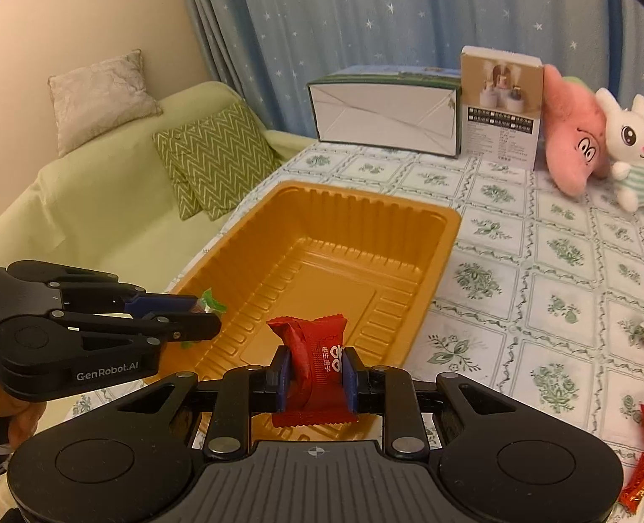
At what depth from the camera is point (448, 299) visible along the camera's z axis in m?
0.288

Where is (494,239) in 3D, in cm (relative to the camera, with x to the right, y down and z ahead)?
(20.1, -2.9, 32.8)

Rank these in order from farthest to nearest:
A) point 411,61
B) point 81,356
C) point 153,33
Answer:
point 153,33 → point 411,61 → point 81,356

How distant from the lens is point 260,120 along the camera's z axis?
1351 mm

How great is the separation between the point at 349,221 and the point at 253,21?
114.3cm

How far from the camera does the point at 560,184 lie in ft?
1.177

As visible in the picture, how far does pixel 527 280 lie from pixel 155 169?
1.251 m

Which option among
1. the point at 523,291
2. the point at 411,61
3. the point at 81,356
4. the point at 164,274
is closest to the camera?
the point at 81,356

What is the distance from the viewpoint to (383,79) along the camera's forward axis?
0.467m

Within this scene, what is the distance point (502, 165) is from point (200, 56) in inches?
58.90

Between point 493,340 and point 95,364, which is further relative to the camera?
point 493,340

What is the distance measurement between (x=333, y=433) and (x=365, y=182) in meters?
0.361

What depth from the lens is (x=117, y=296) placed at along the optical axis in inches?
6.87

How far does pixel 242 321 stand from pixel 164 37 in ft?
5.024

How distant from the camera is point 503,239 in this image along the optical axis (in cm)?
32.5

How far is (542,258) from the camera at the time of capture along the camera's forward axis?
29.3 centimetres

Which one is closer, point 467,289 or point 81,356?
point 81,356

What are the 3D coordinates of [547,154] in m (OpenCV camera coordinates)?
(0.362, -0.178, 0.390)

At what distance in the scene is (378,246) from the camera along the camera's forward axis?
1.112ft

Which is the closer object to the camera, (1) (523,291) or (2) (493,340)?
(2) (493,340)

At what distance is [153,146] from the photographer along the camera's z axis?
104.5 cm

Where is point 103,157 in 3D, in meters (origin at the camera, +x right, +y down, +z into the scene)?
(-0.817, -0.406, 0.927)

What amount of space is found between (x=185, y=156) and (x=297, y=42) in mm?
598
